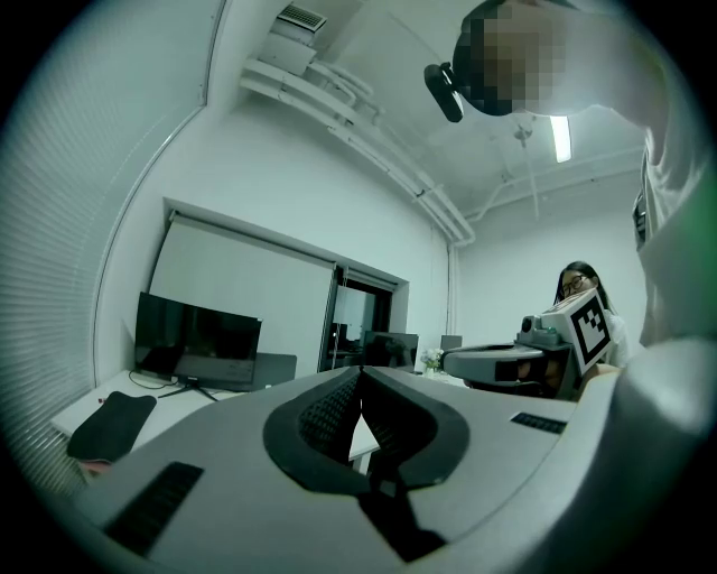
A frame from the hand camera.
Is the point at [306, 219] nearer to the camera than the point at [266, 216], or the other way round? Use a full sentence.
Answer:
From the camera's viewpoint, the closer of the point at [266, 216] and the point at [306, 219] is the point at [266, 216].
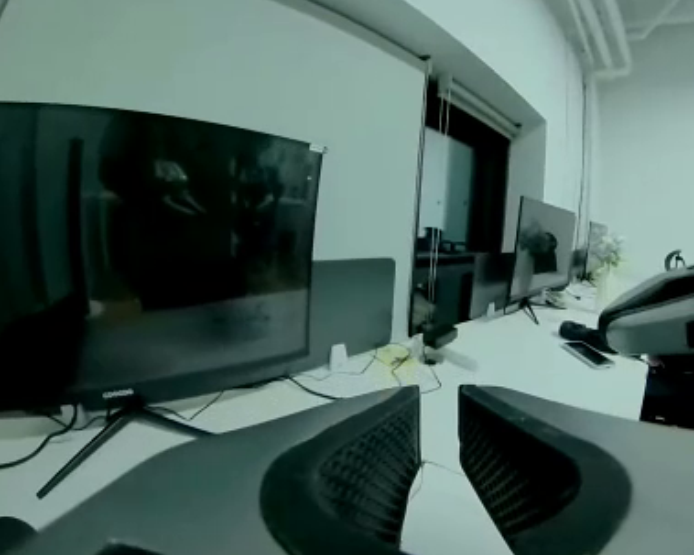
Is the point at [689, 345] nearer to the camera than the point at [528, 239], or the other way round? Use a full sentence.
Answer:
From the camera's viewpoint, the closer of the point at [528, 239] and the point at [689, 345] is the point at [689, 345].
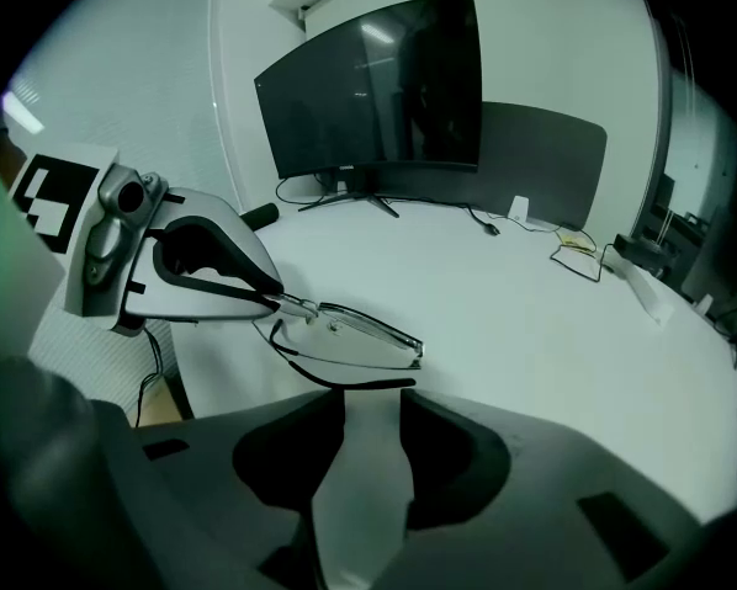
Is the point at [402, 302] nearer to the camera than the point at [350, 125], or the other way round? Use a full sentence.
Answer:
From the camera's viewpoint, the closer of the point at [350, 125] and the point at [402, 302] is the point at [402, 302].
